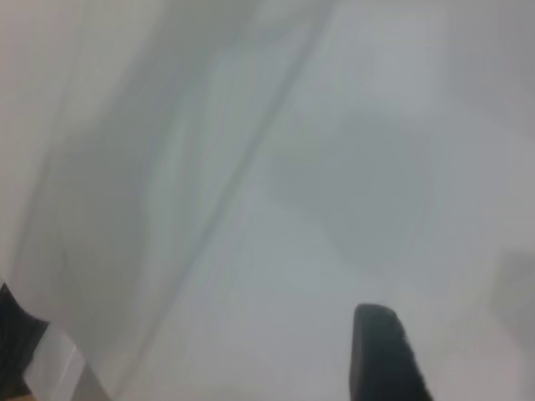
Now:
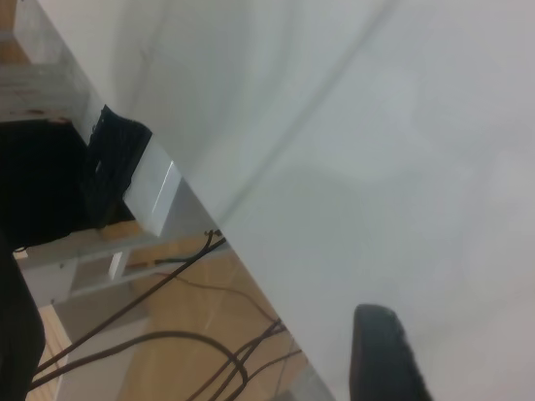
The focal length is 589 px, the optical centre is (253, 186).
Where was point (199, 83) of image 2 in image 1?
[118, 285]
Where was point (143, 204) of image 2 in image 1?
[45, 382]
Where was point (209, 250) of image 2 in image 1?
out of view
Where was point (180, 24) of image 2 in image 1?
[98, 224]
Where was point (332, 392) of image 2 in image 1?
out of view
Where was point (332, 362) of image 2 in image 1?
out of view
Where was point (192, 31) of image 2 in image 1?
[112, 232]
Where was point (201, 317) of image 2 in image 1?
out of view
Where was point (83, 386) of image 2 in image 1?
out of view
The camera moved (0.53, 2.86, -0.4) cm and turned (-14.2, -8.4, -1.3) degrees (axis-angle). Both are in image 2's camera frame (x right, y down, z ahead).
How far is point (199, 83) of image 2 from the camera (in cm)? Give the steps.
Match in image 1: (118, 285)
Lens distortion: small
With the camera's turn undone = (118, 285) rotated by (14.2, 8.4, 1.3) degrees = (207, 135)
Disparity in y = 135 - 83 = 52 px
Pixels from centre = 135 - 186 = -51 px
Depth = (focal length * move down - pixels from centre * move ahead) / disparity = (589 * 2.86 - (-51) * (-0.4)) / 52 = (1684.54 - 20.4) / 52 = 1664.14 / 52 = 32.0 cm
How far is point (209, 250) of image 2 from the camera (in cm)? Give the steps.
Match in image 1: out of view, so can't triangulate
Depth by eye ~ 131.8 cm
